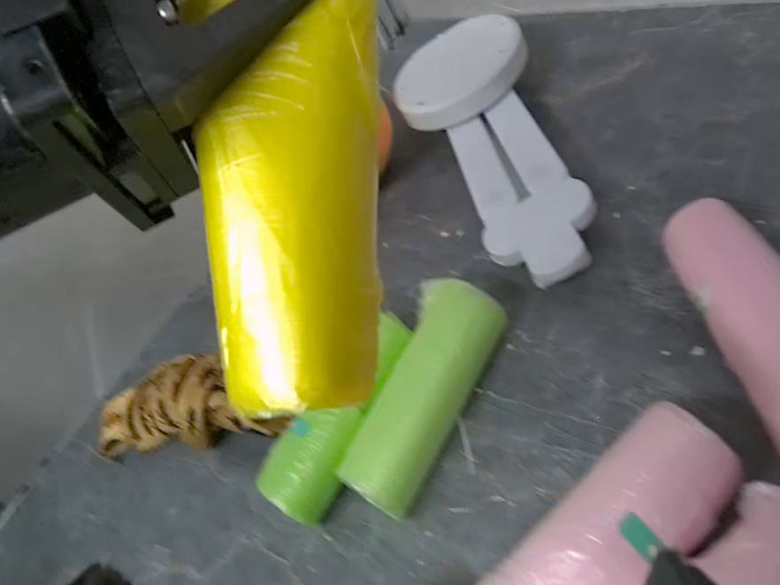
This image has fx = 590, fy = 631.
Up or down: where is the pink roll near (653, 498) in the image relative to the yellow roll near (286, 136)?
down
Would the gripper, opening to 90 mm, be too small for the yellow roll near (286, 136)? Yes or no?
no
The pink roll near (653, 498) stays where it is. Does the yellow roll near (286, 136) need to be moved left or right to reach it?
right
From the camera's view, to reach the green roll near (410, 417), which way must the yellow roll near (286, 136) travel horizontally?
right
